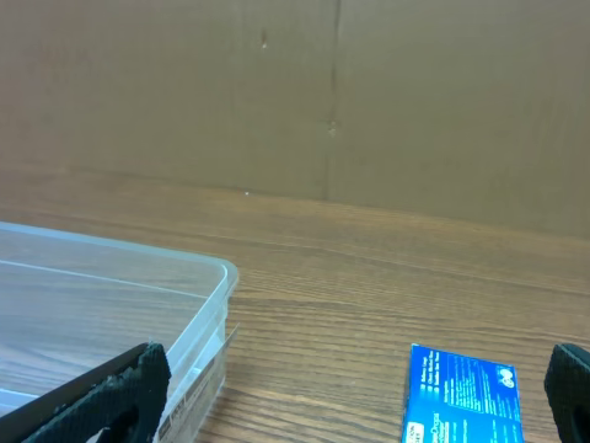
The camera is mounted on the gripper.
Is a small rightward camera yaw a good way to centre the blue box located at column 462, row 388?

Yes.

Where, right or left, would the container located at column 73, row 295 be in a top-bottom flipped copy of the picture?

Left.

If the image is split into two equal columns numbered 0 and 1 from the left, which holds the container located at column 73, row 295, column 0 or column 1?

Column 0.

